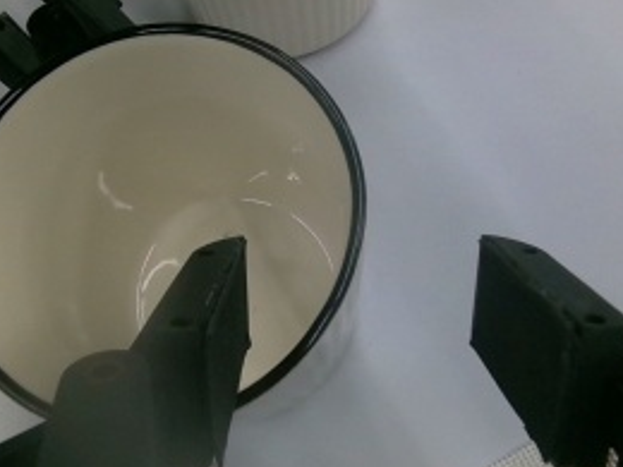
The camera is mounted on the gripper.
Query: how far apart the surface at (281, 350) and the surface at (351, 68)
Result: 125 mm
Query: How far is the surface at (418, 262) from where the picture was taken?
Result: 196 mm
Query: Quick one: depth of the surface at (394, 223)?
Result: 202 mm
